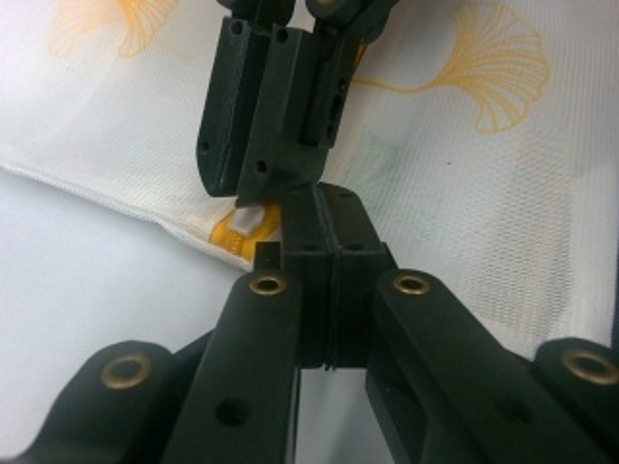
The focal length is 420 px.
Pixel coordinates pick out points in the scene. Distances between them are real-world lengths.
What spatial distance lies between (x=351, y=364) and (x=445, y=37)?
0.118 meters

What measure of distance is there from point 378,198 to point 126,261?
0.243ft

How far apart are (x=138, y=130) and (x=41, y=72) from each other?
0.049 metres

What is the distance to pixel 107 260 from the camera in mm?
117

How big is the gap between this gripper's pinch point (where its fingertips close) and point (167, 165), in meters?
0.049

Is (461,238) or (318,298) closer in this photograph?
(318,298)

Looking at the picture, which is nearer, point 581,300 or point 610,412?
point 610,412

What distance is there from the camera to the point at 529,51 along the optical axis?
0.133m

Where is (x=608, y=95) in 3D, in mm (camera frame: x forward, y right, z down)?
(125, 86, -39)

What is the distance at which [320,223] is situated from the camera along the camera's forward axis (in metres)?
0.074

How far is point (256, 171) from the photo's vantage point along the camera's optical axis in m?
0.096

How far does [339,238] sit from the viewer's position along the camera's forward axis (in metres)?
0.067

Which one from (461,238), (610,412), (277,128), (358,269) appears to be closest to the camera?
(610,412)

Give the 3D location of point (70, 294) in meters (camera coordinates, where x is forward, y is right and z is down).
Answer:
(0.112, -0.066, 0.017)

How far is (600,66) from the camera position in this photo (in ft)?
0.421

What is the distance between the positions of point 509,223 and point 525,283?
1.7 centimetres

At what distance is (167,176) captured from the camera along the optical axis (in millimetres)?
124

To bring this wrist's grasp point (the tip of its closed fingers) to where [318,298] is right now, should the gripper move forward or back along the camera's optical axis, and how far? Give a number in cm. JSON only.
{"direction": "back", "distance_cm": 4.3}

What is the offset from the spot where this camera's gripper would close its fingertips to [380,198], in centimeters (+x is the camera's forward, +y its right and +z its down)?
(1.4, 2.1, -0.5)

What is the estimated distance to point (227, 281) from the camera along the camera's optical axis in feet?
0.370

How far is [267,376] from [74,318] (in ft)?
0.297

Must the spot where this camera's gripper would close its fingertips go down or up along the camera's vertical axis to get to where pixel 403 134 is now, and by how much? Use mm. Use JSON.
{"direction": "up", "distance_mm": 25}

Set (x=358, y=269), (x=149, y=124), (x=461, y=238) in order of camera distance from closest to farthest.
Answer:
(x=358, y=269), (x=461, y=238), (x=149, y=124)

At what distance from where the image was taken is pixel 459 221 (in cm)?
11.6

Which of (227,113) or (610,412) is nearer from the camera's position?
(610,412)

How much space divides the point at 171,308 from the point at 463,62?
11.6cm

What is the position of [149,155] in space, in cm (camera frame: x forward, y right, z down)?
(12.9, -5.0, -2.4)
